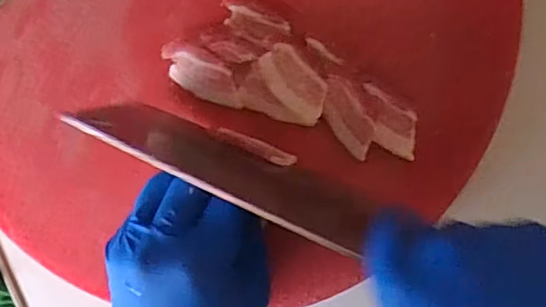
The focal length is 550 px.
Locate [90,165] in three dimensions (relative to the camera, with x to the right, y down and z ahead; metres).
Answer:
(-0.129, 0.009, 0.384)

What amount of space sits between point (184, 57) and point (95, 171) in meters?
0.105

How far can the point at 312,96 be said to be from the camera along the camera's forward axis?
1.119 feet

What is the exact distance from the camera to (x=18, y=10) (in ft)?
1.242

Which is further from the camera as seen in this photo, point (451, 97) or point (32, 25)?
point (32, 25)

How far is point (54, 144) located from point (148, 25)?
10.8 cm

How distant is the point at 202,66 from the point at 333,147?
0.326ft

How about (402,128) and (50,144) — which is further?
(50,144)

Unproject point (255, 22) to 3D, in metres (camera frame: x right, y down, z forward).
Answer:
(-0.011, -0.084, 0.351)

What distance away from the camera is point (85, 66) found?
379mm

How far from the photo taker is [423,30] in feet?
1.135

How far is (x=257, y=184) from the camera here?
0.359m

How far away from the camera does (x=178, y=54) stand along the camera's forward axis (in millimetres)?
356

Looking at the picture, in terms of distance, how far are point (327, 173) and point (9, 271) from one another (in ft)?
0.871

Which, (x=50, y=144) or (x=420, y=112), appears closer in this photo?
(x=420, y=112)

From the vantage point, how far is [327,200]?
35.7cm

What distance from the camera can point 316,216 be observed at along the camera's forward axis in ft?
1.175

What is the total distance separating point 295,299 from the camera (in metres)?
0.371

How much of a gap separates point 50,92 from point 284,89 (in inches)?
6.66

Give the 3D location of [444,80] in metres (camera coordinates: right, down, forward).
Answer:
(0.108, -0.046, 0.342)

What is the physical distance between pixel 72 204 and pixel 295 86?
0.183m
